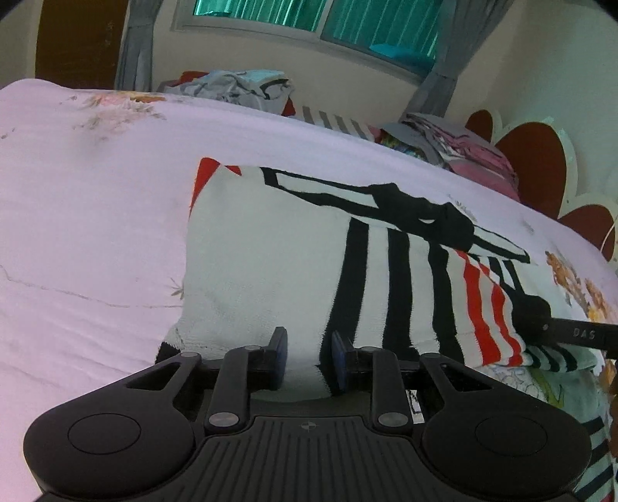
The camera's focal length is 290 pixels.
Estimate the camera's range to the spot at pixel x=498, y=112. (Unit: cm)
136.4
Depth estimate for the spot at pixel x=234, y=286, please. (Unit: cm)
16.4
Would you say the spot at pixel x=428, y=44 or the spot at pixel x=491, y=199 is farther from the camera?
spot at pixel x=428, y=44
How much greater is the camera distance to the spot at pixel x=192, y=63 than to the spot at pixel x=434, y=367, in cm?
118.2
